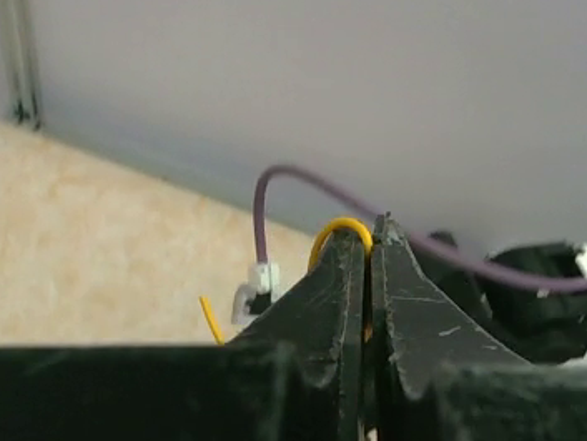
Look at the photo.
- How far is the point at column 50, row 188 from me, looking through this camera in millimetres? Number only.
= 898
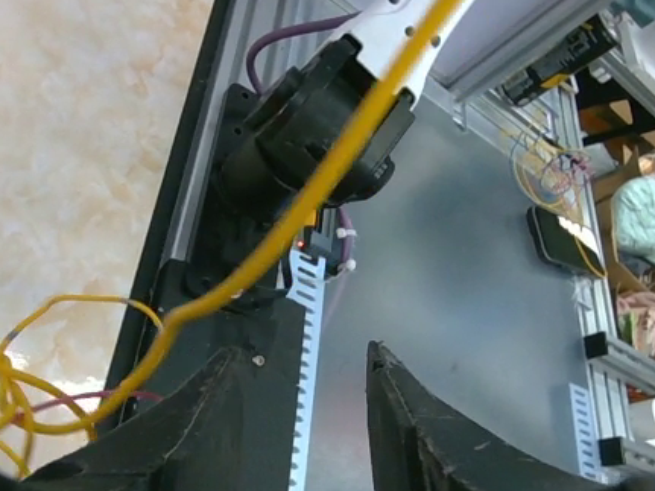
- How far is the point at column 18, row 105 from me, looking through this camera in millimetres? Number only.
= 377
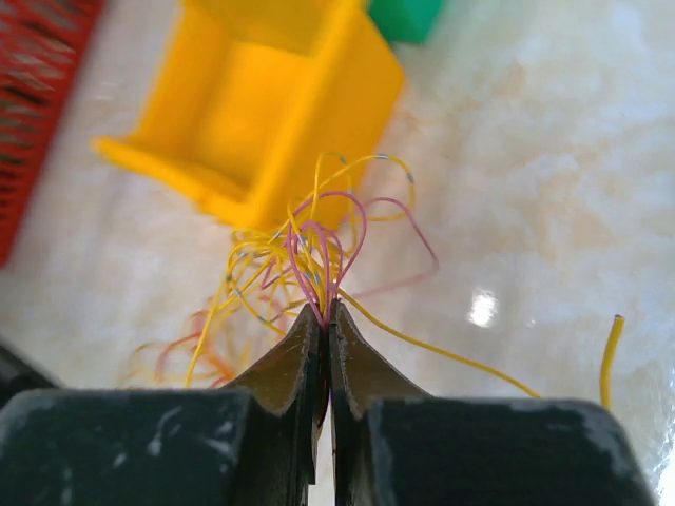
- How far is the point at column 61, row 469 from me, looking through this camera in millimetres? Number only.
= 30
